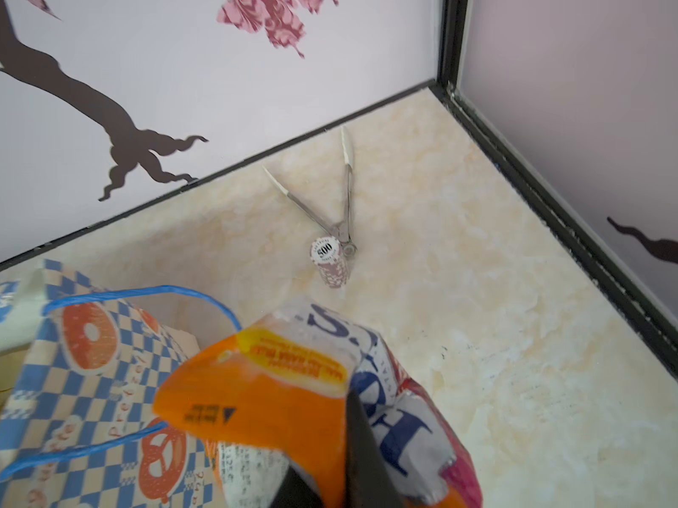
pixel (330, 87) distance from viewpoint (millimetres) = 535
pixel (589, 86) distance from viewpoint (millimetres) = 321
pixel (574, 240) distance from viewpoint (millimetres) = 377
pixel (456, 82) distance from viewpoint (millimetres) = 557
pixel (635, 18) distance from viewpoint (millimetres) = 258
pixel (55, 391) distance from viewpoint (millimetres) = 155
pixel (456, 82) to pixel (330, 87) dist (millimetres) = 253
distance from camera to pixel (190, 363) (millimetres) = 73
